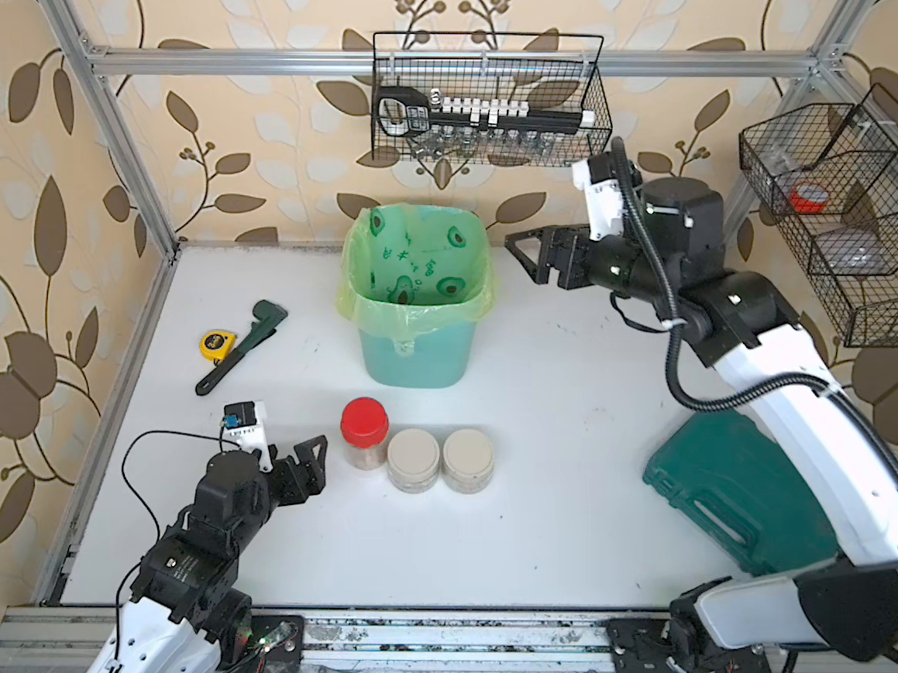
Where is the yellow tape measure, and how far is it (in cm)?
(215, 345), 104.1 cm
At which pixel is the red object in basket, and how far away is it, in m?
(800, 204), 0.824 m
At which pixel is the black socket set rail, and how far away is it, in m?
(399, 110), 0.863 m
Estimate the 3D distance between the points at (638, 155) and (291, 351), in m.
0.75
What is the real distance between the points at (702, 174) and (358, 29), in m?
0.70
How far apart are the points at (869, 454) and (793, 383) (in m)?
0.07
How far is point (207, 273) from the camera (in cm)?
121.0
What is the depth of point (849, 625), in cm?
43.5
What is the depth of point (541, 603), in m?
0.79
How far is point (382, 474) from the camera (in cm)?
90.9
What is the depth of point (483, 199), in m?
1.17
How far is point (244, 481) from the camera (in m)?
0.60
